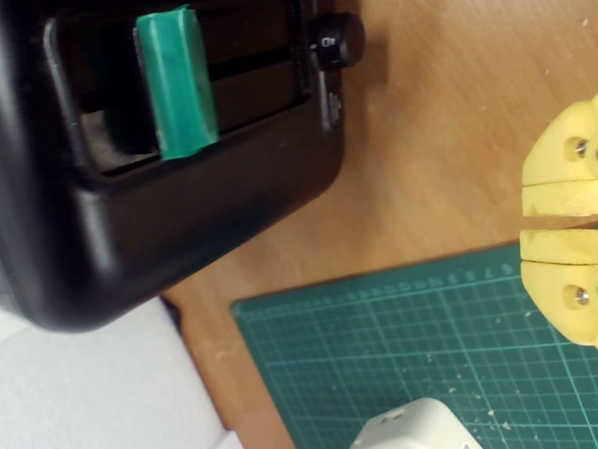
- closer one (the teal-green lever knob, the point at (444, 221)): The teal-green lever knob
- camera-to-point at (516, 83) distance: 348 millimeters
